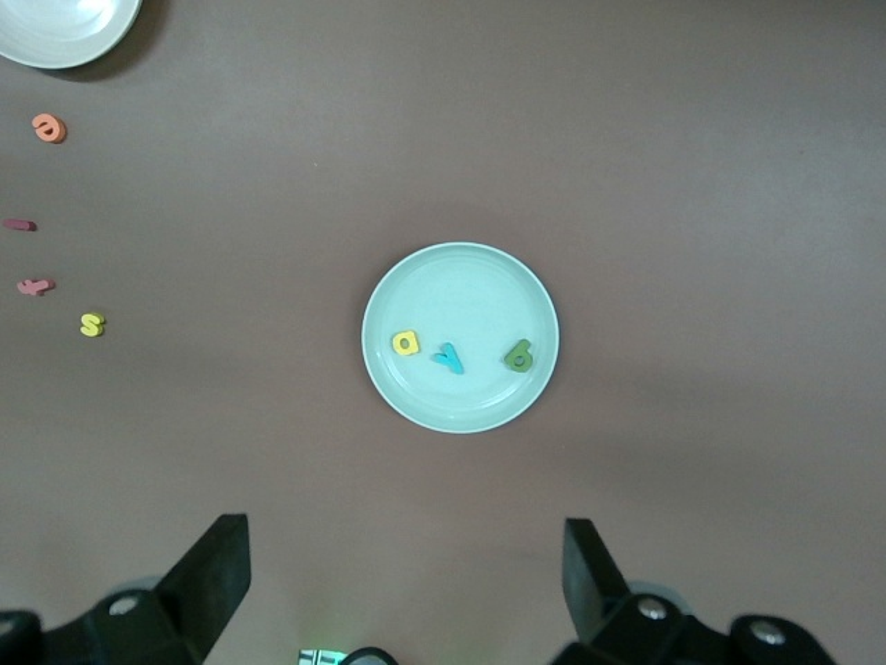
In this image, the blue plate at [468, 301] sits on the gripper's right.
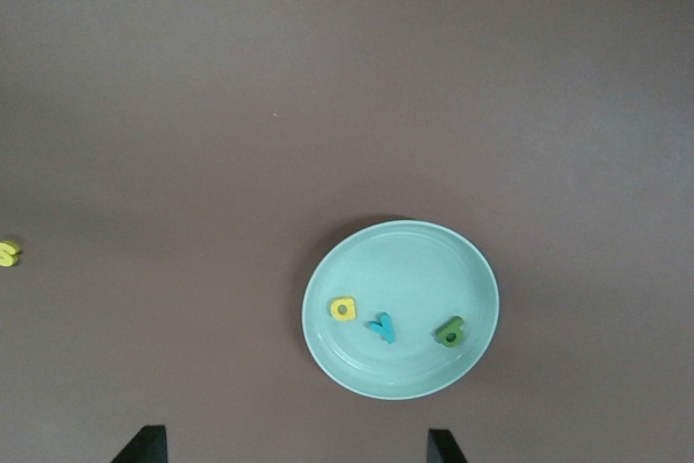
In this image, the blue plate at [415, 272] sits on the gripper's right.
